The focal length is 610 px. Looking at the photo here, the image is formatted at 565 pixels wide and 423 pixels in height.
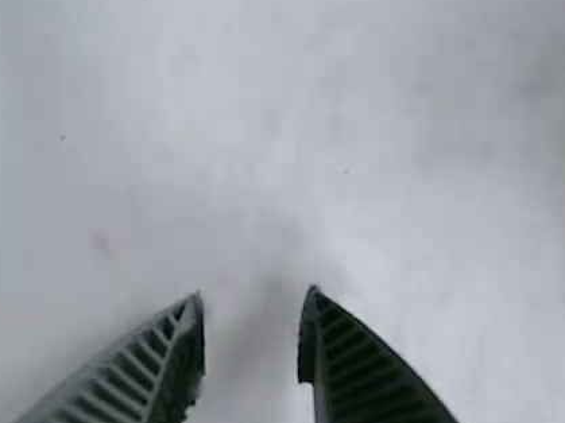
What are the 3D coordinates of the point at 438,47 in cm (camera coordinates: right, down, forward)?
(3.5, -3.7, 14.1)

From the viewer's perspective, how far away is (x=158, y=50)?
152 mm

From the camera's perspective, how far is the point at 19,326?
156mm

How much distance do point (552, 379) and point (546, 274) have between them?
0.02 metres

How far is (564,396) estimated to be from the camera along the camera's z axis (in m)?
0.14

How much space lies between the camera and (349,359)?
10.4 cm

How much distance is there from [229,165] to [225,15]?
0.04 meters

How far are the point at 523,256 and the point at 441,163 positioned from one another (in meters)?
0.03

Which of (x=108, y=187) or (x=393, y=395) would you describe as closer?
(x=393, y=395)

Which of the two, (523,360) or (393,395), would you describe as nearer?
(393,395)

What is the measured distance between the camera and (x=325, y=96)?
14.5cm

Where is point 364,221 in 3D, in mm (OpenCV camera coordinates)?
(19, 2, 143)

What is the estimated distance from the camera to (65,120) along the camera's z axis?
156 millimetres

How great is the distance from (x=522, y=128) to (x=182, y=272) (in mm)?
85

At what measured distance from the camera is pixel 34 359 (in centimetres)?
15.5

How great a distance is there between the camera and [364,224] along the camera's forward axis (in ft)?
0.47

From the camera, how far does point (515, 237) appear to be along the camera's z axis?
13.8 centimetres

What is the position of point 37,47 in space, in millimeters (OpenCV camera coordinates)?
(-65, -44, 158)

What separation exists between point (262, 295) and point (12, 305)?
0.07 metres

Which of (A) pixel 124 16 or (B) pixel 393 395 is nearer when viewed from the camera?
(B) pixel 393 395
